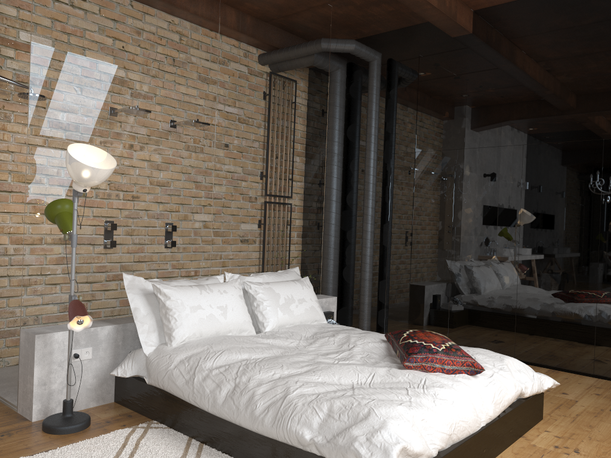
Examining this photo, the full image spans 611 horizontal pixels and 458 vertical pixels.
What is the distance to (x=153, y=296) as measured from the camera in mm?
3403

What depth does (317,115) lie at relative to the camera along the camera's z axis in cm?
514

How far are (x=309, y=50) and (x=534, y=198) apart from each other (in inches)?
98.2

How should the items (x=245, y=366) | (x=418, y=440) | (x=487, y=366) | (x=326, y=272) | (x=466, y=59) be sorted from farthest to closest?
(x=326, y=272) → (x=466, y=59) → (x=487, y=366) → (x=245, y=366) → (x=418, y=440)

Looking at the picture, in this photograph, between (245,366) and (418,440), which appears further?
(245,366)

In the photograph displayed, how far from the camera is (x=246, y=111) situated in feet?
14.5

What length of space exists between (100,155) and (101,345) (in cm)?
119

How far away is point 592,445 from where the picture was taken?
9.80 feet

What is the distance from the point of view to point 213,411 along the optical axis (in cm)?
270

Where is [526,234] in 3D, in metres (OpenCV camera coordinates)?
(2.03, 0.05, 4.86)

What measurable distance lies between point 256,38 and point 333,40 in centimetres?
116

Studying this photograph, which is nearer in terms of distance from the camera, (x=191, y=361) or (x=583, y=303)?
(x=191, y=361)

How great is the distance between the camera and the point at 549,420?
3.35 meters

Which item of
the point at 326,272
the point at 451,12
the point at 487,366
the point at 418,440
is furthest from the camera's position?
the point at 326,272

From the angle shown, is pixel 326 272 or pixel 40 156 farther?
pixel 326 272

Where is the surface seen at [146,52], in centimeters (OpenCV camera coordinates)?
(-111, -124, 370)

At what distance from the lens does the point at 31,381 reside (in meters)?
3.01

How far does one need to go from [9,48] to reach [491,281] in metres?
4.55

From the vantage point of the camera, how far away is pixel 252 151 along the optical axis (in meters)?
4.50

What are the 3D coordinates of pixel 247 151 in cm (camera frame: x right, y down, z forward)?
(-49, -66, 446)

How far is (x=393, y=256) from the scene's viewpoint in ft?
18.9

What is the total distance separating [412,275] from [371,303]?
1.79 ft

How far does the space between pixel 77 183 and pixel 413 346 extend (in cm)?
208
